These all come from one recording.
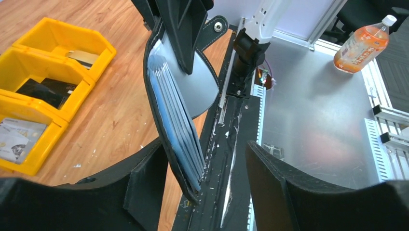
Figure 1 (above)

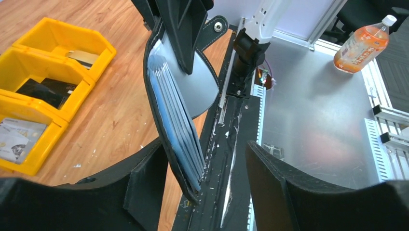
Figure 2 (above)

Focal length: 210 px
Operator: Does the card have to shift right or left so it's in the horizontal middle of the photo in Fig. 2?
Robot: right
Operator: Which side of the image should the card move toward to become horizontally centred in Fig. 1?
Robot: right
